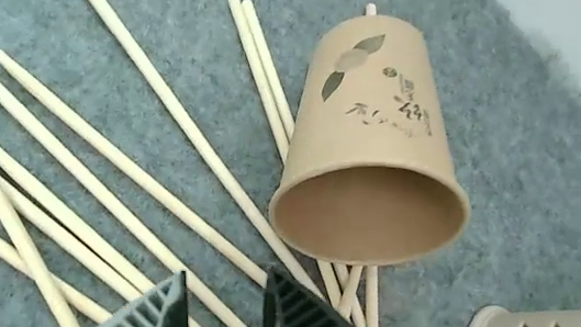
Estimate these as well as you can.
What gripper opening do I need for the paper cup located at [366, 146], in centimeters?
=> 6.1 cm
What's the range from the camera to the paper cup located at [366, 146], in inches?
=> 6.4 in
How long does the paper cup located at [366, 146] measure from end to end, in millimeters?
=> 102 mm
